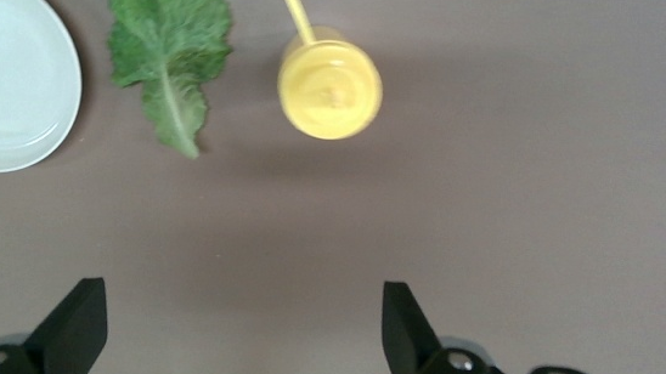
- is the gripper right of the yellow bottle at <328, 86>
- No
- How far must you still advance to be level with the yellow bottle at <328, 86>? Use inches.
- Around 5 inches
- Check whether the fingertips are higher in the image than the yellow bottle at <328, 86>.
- No
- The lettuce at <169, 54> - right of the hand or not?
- No
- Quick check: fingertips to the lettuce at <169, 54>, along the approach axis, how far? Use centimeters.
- Around 29 centimeters
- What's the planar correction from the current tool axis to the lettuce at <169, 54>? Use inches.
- Left by 4 inches / up by 4 inches
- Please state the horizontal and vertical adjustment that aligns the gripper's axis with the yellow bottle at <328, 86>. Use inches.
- Right by 2 inches / up by 3 inches
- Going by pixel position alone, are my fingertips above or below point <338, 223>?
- Below
